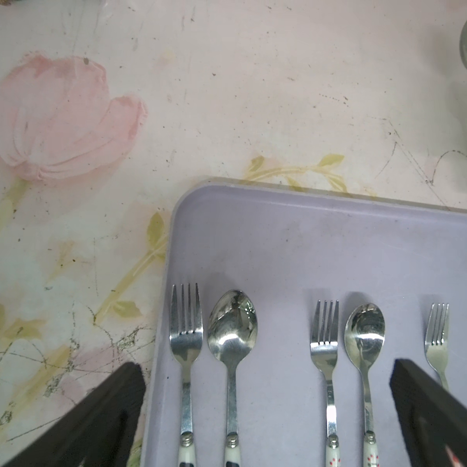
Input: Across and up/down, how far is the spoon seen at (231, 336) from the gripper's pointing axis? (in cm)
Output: left 2.6 cm, down 6.3 cm
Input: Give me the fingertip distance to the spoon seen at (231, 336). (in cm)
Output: 10.0 cm
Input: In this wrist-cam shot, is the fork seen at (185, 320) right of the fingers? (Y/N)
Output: N
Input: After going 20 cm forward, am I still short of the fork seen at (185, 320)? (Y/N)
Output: N
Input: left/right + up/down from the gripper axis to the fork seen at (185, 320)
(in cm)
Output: left 6.3 cm, down 5.9 cm
